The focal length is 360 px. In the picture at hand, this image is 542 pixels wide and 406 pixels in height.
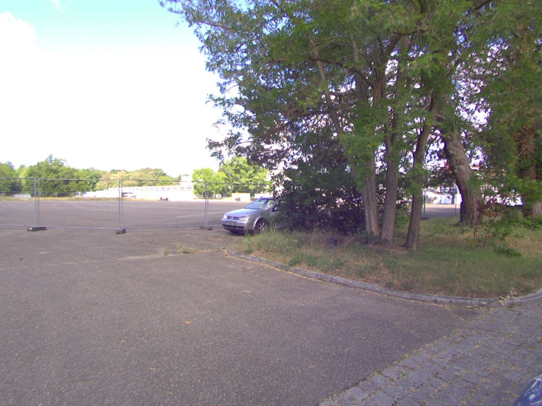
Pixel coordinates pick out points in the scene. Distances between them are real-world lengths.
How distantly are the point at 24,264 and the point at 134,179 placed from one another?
22.2ft

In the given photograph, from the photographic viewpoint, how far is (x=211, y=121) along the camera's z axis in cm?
1075

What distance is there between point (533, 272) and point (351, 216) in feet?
14.8

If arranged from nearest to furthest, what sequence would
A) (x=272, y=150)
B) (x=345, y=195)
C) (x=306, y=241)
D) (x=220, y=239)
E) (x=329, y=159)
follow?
(x=306, y=241) < (x=345, y=195) < (x=220, y=239) < (x=329, y=159) < (x=272, y=150)

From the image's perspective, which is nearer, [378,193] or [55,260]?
[55,260]

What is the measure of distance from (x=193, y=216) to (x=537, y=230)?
676 inches

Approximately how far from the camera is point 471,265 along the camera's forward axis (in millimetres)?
7184

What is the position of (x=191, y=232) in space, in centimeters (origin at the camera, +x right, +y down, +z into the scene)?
(-305, 107, 1364)

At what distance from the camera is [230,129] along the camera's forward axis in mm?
10904

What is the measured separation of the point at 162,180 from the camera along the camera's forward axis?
14.2m

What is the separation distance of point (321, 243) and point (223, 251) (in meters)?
2.71

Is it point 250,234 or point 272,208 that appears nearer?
point 250,234

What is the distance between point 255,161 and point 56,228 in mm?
8951

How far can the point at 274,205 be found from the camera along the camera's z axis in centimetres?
1239

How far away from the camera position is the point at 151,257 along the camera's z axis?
8.55 meters

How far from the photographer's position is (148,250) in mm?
9721

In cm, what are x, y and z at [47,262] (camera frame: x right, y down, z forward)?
(-488, 124, 771)

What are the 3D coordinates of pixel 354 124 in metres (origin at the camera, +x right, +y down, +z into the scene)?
(1.56, -1.42, 6.80)

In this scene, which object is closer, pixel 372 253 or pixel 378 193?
pixel 372 253

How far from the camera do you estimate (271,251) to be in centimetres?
853

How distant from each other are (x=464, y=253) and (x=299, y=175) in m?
4.59

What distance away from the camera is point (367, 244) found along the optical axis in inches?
343

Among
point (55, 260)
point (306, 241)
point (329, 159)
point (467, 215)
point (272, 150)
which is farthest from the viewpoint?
point (272, 150)
